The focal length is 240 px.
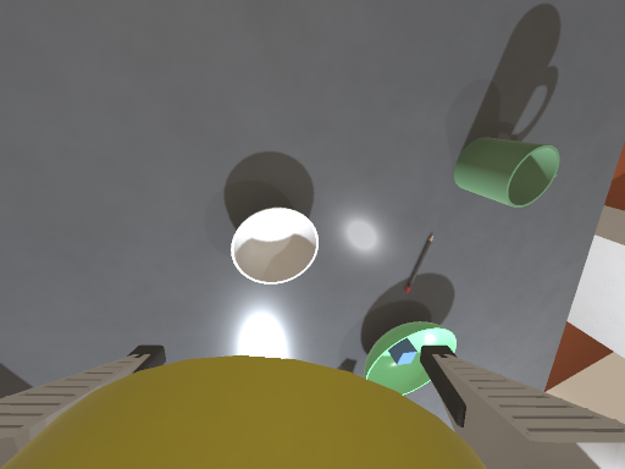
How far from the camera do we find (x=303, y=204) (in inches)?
11.70

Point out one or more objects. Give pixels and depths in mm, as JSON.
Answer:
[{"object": "block", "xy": [403, 352], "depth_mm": 451}, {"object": "bowl", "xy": [275, 246], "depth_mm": 308}, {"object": "mug", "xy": [498, 165], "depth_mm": 280}, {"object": "pencil", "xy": [419, 264], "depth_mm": 398}]

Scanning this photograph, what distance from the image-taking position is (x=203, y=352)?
361 mm

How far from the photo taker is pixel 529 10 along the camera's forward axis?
267 millimetres

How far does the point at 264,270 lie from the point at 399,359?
1.092ft

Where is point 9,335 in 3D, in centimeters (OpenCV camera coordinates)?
(-33.8, 11.2, 26.9)

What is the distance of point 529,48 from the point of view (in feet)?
0.942

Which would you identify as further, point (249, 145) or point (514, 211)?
point (514, 211)

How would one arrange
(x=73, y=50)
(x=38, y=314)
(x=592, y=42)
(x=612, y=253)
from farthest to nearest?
(x=612, y=253) > (x=592, y=42) > (x=38, y=314) > (x=73, y=50)

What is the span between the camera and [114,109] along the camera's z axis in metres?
0.207

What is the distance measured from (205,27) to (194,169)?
0.119 m

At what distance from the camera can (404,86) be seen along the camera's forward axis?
10.50 inches

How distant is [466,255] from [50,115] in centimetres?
56.0

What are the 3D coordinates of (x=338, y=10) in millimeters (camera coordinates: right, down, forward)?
(24, -203, 220)

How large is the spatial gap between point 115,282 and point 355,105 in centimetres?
33.4

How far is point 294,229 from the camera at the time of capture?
303 millimetres

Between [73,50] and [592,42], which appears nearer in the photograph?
[73,50]

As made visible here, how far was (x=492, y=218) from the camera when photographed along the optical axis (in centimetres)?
40.5
